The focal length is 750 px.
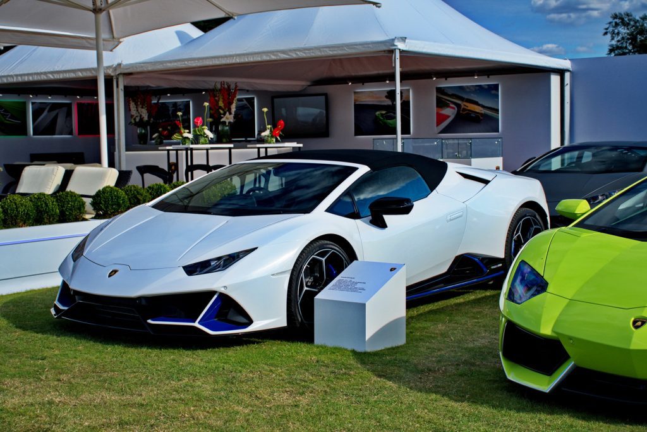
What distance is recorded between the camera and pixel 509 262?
6691mm

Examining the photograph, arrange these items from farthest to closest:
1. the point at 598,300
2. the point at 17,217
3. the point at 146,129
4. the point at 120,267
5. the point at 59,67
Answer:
the point at 146,129
the point at 59,67
the point at 17,217
the point at 120,267
the point at 598,300

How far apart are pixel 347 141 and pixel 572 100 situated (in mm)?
6012

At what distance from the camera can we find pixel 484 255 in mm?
6402

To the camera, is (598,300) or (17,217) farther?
(17,217)

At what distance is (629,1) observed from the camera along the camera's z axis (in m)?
42.0

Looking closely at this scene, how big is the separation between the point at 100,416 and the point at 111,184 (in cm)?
758

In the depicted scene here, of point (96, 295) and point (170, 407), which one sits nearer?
point (170, 407)

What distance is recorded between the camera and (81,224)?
7.86 m

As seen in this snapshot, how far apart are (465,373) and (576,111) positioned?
48.4 feet

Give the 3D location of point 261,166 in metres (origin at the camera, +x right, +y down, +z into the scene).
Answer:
(-0.53, -0.42, 6.34)

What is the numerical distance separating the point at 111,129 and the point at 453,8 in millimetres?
11466

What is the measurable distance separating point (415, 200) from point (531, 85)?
505 inches

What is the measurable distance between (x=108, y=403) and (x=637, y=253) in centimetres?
280

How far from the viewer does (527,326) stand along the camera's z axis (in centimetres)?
365

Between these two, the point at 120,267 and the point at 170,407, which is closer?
the point at 170,407

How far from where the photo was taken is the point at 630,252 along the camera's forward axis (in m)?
3.81

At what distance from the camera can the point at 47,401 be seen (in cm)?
389

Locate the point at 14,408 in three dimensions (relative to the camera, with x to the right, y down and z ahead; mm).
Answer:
(-1562, 972, 3791)

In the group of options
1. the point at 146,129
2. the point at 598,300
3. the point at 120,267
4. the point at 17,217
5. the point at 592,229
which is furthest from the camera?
the point at 146,129

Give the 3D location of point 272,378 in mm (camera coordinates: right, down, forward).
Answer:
(-290, 924, 4266)

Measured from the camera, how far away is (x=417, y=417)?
362 cm

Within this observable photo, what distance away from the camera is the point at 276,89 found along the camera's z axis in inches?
807
